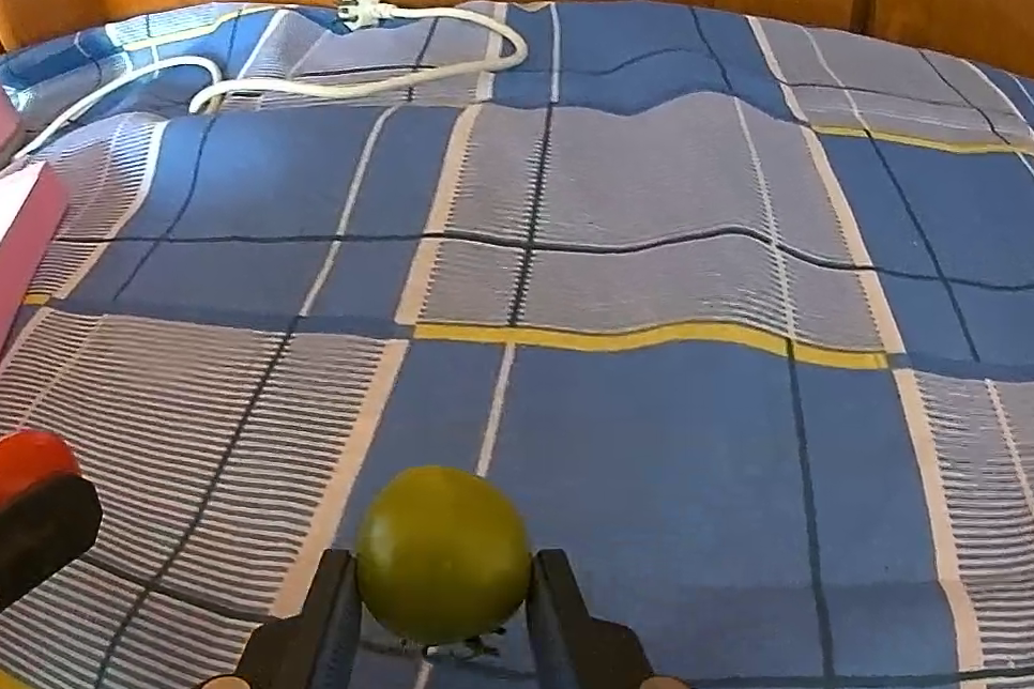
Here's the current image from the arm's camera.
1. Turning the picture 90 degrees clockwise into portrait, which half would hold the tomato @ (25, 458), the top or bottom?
top
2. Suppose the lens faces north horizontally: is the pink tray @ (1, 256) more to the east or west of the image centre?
west
